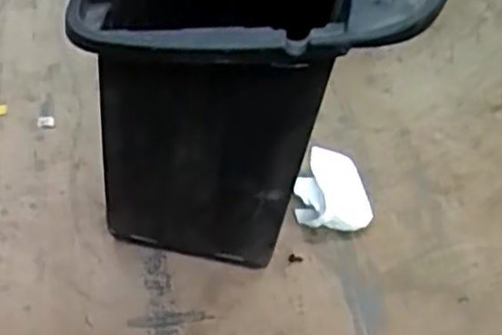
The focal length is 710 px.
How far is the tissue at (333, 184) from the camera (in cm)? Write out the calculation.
Endpoints: (332, 150), (332, 230)
Real size ≈ 9.6 cm
Apparent size = 230 − 150 = 80 px
Depth = focal length × real size ÷ apparent size = 710 × 9.6 ÷ 80 = 85.2 cm
